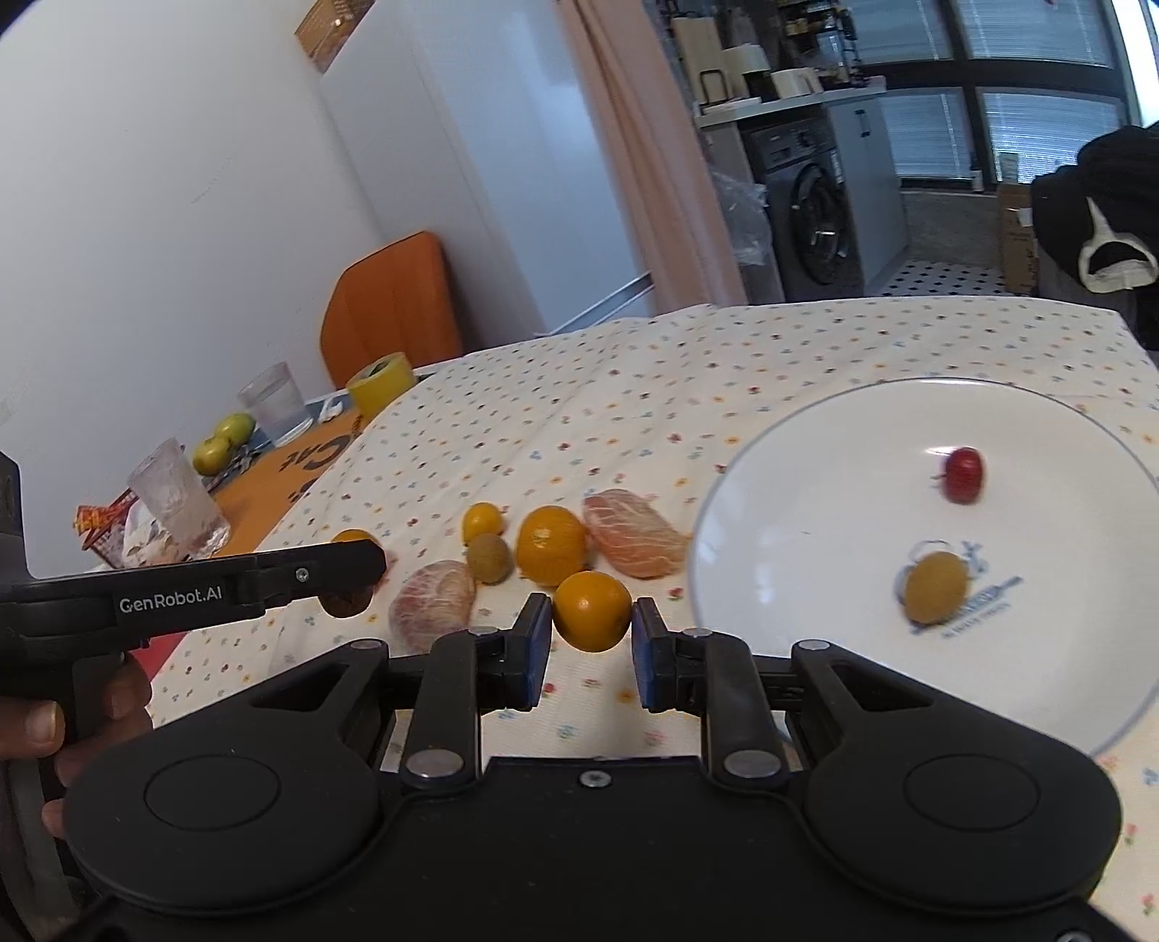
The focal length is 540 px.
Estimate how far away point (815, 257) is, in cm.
159.6
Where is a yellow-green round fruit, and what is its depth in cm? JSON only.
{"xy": [489, 557], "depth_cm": 28.4}
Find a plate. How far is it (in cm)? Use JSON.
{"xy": [815, 524], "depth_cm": 23.1}
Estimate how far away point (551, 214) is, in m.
0.997
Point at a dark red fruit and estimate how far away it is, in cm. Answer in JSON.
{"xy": [963, 472], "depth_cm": 19.9}
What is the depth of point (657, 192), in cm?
109.6
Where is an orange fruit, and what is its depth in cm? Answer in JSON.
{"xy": [593, 603], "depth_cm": 13.5}
